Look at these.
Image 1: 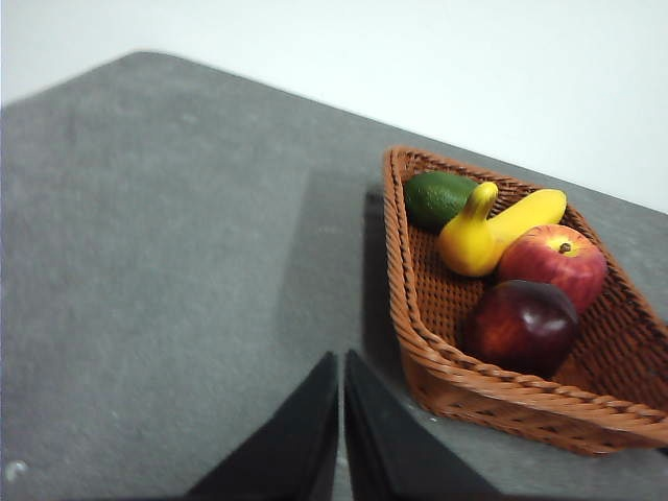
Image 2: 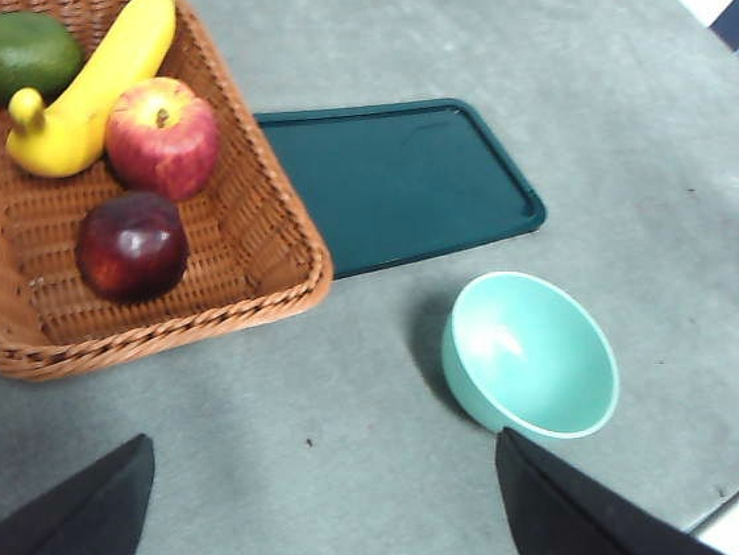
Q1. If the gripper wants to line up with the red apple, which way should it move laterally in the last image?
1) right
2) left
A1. 2

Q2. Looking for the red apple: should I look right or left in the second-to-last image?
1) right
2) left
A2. 1

